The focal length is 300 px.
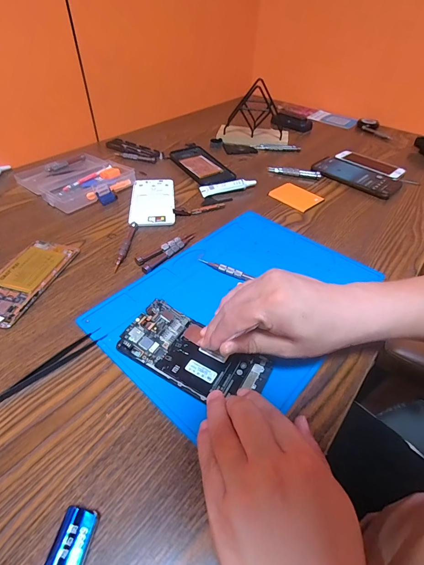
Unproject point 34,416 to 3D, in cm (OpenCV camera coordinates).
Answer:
(-15.6, 11.8, 26.7)

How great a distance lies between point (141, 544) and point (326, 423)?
0.563 ft

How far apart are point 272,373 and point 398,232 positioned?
1.145 feet

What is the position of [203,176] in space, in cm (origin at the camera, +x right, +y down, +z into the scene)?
(-1.8, -20.9, 59.9)

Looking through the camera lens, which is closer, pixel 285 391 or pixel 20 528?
pixel 20 528

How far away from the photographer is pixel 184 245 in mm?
437

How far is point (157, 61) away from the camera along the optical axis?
126.3cm

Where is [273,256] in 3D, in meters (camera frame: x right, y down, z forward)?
(0.088, -0.038, 0.435)

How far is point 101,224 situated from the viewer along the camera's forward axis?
1.561ft

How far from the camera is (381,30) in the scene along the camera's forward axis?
672mm

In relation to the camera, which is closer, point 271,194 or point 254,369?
point 254,369

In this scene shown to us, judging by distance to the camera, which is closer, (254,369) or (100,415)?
(100,415)

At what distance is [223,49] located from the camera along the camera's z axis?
3.480 ft

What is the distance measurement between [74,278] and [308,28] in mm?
912

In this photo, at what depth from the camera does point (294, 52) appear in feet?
3.195

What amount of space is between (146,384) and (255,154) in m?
0.583

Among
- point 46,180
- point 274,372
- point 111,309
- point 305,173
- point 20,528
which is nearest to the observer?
point 20,528

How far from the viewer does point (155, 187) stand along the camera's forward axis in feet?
1.848

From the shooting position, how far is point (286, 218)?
50.5cm

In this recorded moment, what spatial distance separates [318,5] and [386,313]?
31.57 inches

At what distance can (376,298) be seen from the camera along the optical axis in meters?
0.280

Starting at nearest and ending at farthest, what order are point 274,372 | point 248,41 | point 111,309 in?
point 274,372
point 111,309
point 248,41

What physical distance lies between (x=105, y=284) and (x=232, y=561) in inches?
11.71
